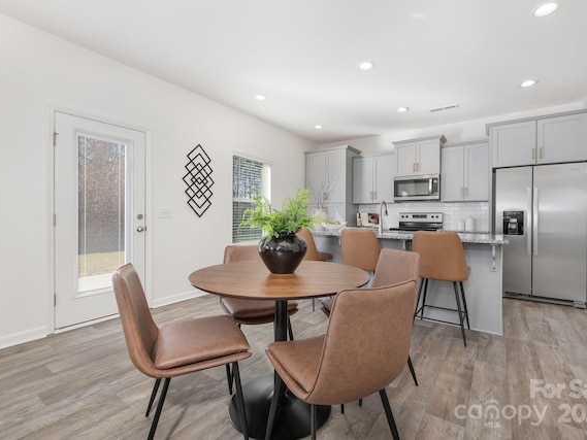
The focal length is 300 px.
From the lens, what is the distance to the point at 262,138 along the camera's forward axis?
484 centimetres

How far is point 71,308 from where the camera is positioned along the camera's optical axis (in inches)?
111

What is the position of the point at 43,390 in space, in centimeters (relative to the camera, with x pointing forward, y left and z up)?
(186, 151, -103)

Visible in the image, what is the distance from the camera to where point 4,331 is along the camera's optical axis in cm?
246

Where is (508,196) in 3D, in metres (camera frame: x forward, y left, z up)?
(3.76, -2.83, 0.31)

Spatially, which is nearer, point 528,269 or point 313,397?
point 313,397

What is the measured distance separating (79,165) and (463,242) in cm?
362

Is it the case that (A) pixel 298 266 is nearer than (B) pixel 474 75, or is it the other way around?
(A) pixel 298 266

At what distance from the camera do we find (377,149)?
18.6 feet

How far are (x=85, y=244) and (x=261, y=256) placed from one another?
216 centimetres

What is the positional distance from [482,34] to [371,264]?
2.20 metres

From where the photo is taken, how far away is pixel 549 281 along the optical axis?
350 cm

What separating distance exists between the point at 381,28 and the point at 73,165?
9.76 feet

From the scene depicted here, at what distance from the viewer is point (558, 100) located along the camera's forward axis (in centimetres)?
377

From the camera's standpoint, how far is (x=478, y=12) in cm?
217

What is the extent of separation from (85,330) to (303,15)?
10.8 feet

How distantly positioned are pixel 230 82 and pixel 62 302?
280 cm

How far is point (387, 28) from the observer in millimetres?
2394

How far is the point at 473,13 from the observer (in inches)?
86.0

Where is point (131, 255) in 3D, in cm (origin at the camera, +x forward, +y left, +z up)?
(324, 172, -38)

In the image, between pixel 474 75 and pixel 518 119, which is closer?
pixel 474 75

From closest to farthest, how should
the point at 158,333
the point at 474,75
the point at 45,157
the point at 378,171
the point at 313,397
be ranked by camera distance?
the point at 313,397 < the point at 158,333 < the point at 45,157 < the point at 474,75 < the point at 378,171

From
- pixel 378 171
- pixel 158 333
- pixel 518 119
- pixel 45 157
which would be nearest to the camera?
pixel 158 333
